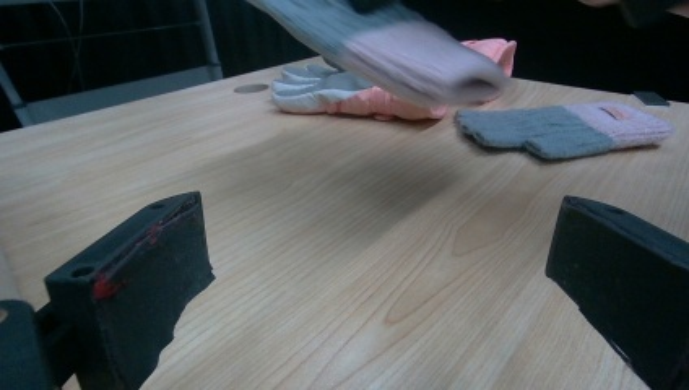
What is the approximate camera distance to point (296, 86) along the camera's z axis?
15.93 inches

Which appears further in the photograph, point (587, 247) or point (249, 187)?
point (249, 187)

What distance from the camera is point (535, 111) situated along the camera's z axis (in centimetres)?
33.9

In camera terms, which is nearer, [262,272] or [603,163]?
[262,272]

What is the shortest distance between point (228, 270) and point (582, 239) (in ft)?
0.54

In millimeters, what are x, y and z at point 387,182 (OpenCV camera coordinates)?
(32, -9, 263)

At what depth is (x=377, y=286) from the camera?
0.18 metres

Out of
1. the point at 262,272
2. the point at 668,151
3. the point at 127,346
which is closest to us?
the point at 127,346

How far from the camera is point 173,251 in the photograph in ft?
0.26

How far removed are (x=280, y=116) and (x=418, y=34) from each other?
0.805ft

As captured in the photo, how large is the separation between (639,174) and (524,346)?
7.80 inches

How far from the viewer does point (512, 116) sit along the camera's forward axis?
337mm

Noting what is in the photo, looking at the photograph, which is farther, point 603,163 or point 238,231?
point 603,163

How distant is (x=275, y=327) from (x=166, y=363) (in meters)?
0.05

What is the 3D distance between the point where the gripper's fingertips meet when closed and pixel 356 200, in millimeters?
130

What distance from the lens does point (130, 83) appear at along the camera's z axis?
147.9cm

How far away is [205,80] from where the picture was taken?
1.67 metres

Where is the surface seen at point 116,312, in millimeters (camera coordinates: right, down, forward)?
(-41, 21, 63)

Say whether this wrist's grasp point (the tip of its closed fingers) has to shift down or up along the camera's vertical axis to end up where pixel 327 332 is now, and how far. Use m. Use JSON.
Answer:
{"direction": "down", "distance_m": 0.053}

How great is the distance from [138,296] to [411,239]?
0.16 meters

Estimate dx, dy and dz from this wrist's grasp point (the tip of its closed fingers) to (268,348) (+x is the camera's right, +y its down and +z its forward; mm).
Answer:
(-42, 58, 36)

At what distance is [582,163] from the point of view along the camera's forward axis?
277 millimetres

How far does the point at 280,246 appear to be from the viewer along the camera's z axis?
0.21 meters

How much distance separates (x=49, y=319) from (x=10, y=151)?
15.93 inches

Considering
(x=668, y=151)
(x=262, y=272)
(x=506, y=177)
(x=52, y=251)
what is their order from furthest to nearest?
(x=668, y=151), (x=506, y=177), (x=52, y=251), (x=262, y=272)

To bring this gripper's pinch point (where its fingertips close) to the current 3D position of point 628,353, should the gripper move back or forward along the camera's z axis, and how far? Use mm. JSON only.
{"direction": "back", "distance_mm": 45}

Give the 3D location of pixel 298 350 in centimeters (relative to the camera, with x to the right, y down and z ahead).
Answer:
(-2.0, 6.5, 14.8)
